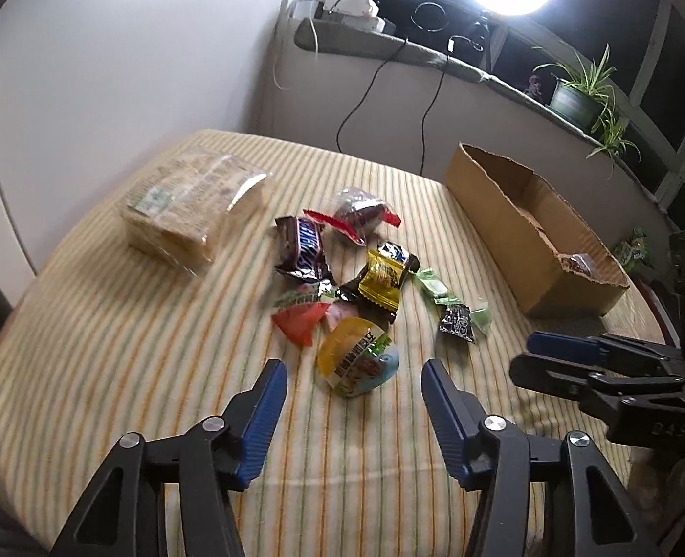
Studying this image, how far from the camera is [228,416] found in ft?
0.258

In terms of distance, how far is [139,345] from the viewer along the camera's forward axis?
139mm

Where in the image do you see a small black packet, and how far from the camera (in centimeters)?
(455, 322), 19.6 centimeters

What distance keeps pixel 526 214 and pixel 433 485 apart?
0.416 meters

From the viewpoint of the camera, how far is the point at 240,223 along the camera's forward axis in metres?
0.228

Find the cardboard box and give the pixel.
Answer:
(546, 236)

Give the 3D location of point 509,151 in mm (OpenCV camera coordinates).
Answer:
(404, -315, 605)

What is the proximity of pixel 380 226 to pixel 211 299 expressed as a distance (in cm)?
16.5

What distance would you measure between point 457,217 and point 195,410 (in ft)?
1.059

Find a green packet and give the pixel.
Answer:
(634,249)

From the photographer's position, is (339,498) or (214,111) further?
(214,111)

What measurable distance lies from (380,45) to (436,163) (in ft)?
1.033

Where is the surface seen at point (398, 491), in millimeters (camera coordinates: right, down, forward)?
(26, 104, 119)

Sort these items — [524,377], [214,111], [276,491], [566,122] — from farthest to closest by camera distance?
[566,122] → [214,111] → [524,377] → [276,491]

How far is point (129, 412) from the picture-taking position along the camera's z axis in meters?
0.112

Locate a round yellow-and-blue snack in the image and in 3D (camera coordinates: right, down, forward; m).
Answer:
(357, 362), at (0.008, 0.043, 0.150)

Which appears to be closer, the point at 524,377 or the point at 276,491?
the point at 276,491

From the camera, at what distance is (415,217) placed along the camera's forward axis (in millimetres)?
302

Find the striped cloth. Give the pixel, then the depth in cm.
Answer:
(115, 334), 13.8 cm

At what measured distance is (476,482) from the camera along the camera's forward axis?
0.191 feet

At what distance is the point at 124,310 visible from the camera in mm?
150

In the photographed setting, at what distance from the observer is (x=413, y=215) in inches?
11.96

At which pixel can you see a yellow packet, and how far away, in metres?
(383, 276), 0.183 metres
